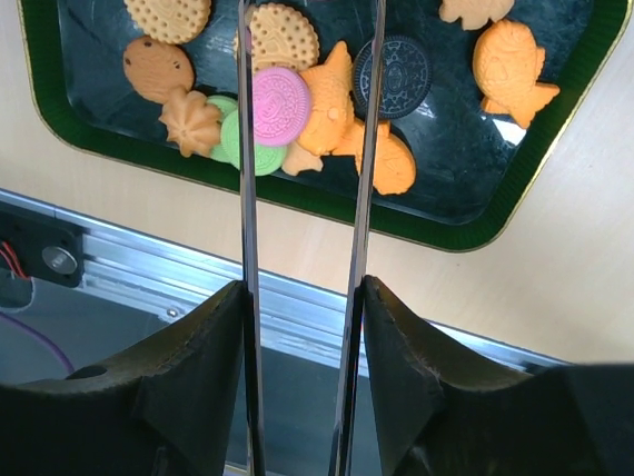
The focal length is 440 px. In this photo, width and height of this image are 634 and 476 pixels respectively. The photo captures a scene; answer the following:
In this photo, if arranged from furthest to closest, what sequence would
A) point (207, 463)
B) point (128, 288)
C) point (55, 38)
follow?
point (128, 288) → point (55, 38) → point (207, 463)

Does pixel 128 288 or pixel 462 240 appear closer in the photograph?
pixel 462 240

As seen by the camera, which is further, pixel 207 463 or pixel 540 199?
pixel 540 199

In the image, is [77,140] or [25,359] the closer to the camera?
[77,140]

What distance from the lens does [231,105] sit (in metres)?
0.27

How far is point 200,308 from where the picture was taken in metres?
0.12

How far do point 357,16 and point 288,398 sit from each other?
37.1cm

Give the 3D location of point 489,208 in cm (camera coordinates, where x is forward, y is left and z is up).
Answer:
(29.5, -11.7, 2.0)

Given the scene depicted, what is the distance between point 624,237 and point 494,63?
168mm

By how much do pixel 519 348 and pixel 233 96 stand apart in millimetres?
313

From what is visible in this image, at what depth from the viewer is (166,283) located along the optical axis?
1.277 feet

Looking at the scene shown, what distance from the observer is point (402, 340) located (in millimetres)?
91

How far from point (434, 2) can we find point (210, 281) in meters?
0.27

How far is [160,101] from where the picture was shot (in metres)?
0.28

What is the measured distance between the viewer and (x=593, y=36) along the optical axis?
0.730 ft

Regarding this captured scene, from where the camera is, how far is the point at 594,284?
0.33 m

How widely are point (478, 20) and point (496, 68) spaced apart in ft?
0.09

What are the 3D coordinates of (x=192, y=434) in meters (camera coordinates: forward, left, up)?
(0.088, 0.025, -0.039)

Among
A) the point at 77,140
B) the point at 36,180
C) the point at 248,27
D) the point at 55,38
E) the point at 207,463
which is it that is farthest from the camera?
the point at 36,180

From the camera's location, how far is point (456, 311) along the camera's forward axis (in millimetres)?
363

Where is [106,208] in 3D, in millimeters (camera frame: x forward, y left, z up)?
(350, 168, 24)

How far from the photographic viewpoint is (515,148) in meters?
0.27

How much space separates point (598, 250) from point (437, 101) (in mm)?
166
